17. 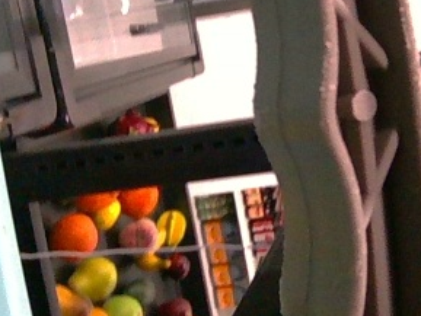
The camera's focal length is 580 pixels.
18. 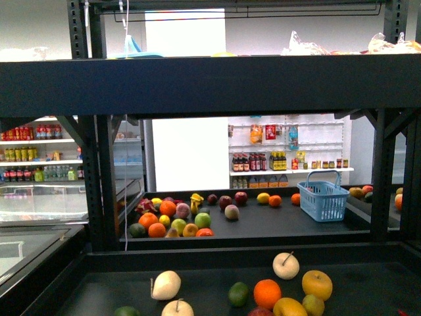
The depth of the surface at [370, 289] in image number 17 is 6.5cm.
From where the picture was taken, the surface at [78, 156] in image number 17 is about 73.9cm away.
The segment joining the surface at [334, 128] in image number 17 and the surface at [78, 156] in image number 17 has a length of 69.9cm.
